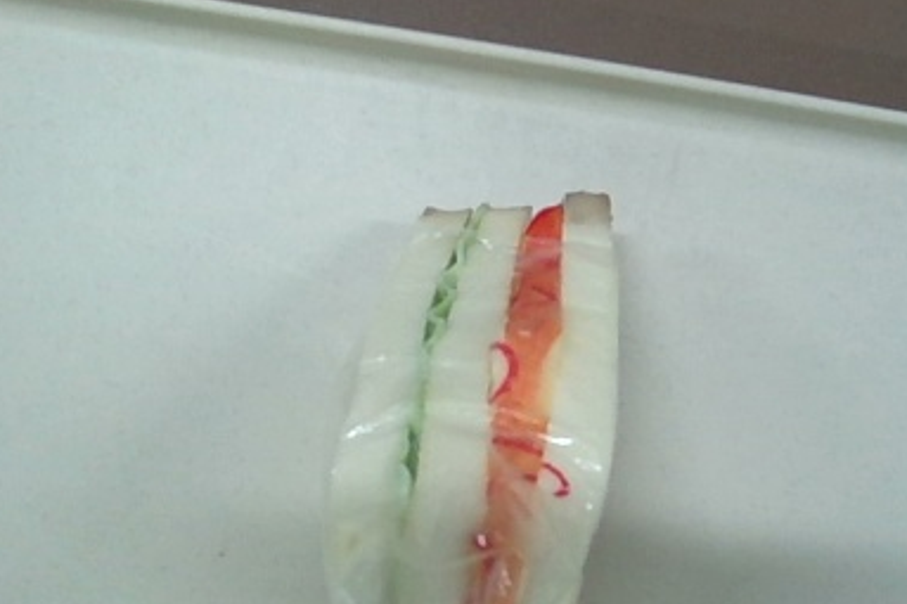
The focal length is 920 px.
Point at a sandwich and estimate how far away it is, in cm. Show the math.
Position in the image: (479, 477)
Endpoints: (330, 532), (581, 579)
Span in the image = sqrt((581 - 330)**2 + (579 - 532)**2) = 255 px
Real span ~ 4.0 cm
Depth = focal length * real span / span in the image = 920 * 4.0 / 255 = 14.4 cm
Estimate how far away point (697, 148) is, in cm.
24.1
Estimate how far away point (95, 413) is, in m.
0.234
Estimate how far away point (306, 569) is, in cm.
23.7
